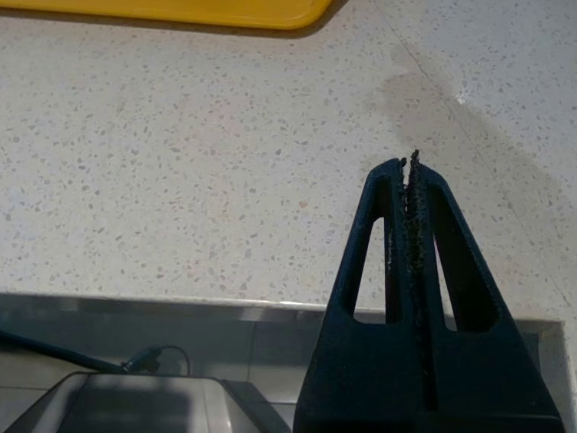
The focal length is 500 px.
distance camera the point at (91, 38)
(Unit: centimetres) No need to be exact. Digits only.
35
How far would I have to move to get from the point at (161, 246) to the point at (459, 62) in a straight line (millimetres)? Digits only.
225
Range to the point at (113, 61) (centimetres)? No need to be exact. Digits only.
34
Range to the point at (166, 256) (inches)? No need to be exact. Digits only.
11
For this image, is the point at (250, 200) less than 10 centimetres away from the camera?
No
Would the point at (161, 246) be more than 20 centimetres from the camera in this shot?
Yes
